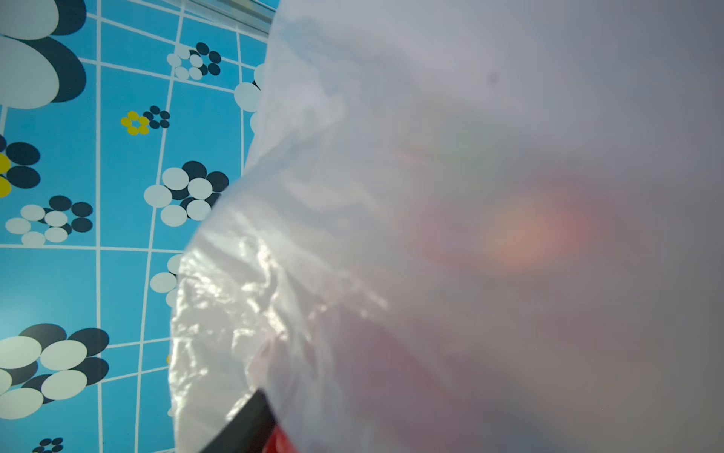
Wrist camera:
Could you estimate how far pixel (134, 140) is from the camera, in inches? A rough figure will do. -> 15 in
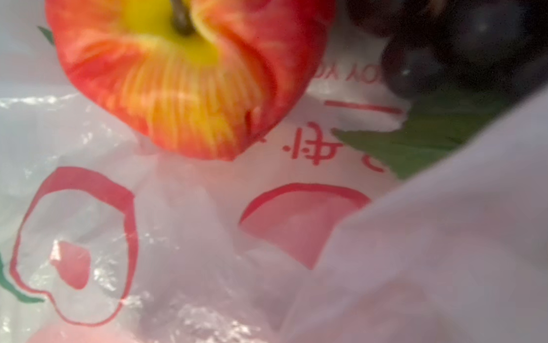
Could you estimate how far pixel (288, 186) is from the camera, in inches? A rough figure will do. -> 4 in
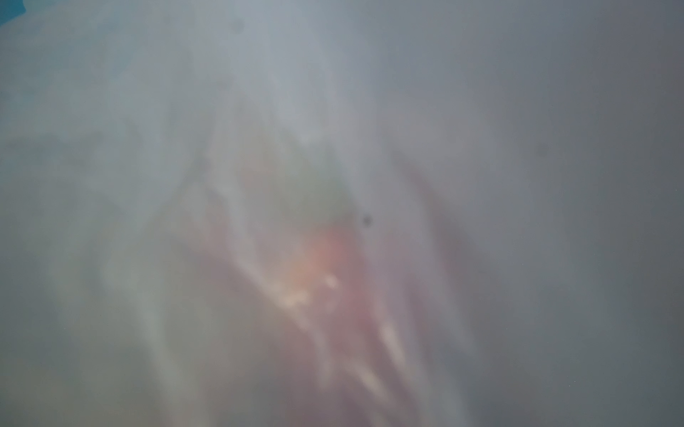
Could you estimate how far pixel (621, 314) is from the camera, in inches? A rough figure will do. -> 5 in
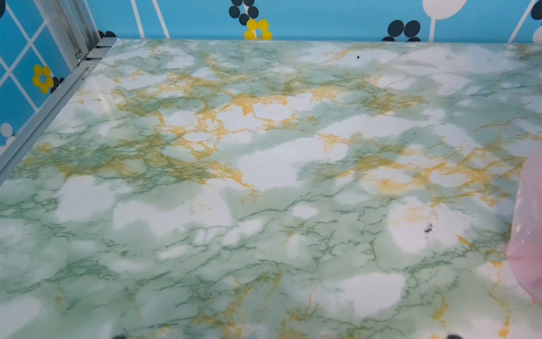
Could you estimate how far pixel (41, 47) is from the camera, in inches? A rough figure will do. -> 16 in
